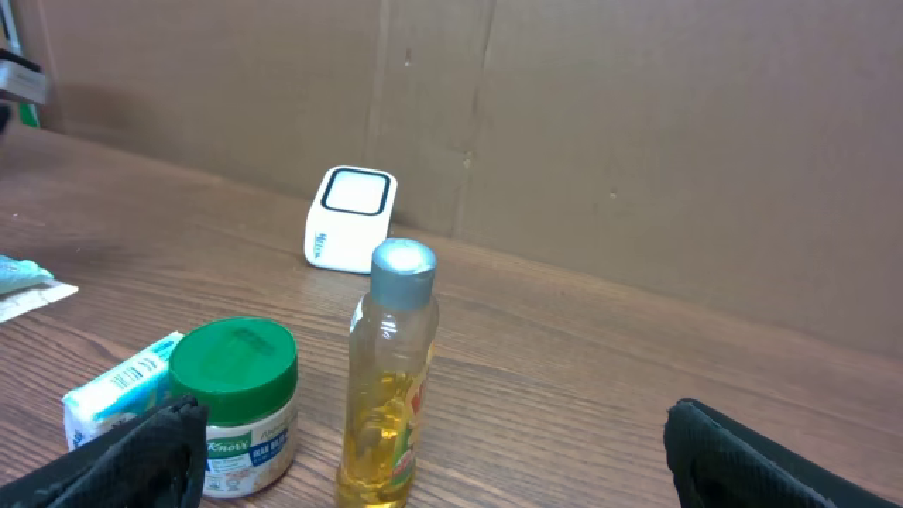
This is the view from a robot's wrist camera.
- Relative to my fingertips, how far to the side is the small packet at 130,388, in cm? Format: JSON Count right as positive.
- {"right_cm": -18.2}
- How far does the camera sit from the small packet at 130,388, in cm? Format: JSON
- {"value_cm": 25.9}
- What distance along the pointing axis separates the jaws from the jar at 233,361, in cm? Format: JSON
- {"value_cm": 12.6}
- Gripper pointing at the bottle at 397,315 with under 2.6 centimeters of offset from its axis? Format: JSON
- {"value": false}
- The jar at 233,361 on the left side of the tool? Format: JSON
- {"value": true}
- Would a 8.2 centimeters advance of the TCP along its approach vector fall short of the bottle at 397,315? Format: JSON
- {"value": true}
